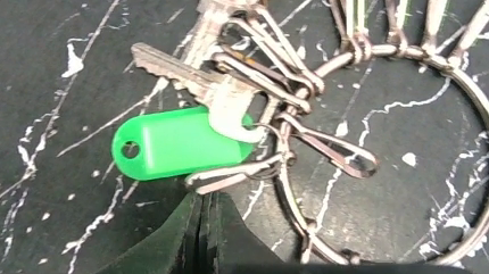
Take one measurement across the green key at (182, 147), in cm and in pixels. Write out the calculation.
Physical size ≈ 2.2 cm
Edges: (177, 111), (187, 173)
Apparent size = √((187 - 177)² + (173 - 111)²) = 63 px
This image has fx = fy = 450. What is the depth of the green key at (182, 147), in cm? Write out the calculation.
Depth = focal length × physical size / apparent size = 450 × 2.2 / 63 = 15.7 cm
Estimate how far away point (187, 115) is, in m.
0.15
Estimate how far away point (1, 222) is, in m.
0.15
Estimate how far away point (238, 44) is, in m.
0.16
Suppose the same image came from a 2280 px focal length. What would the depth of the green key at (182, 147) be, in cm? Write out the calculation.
Depth = focal length × physical size / apparent size = 2280 × 2.2 / 63 = 79.6 cm
